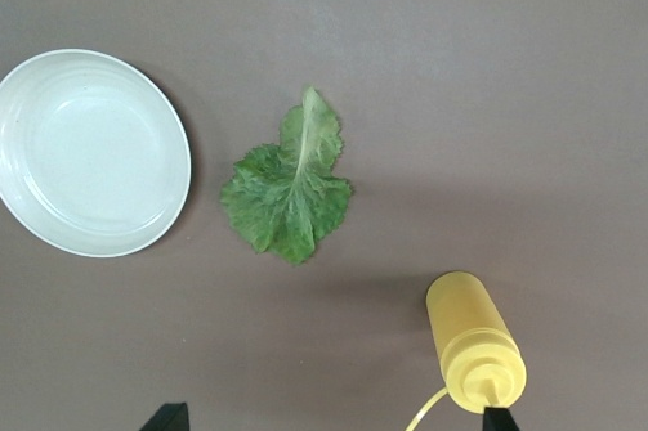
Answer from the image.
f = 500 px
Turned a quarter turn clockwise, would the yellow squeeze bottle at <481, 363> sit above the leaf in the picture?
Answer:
No.
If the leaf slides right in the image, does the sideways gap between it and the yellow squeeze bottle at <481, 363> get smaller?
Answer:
Yes.
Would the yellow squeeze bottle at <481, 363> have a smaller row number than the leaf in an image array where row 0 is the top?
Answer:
No.
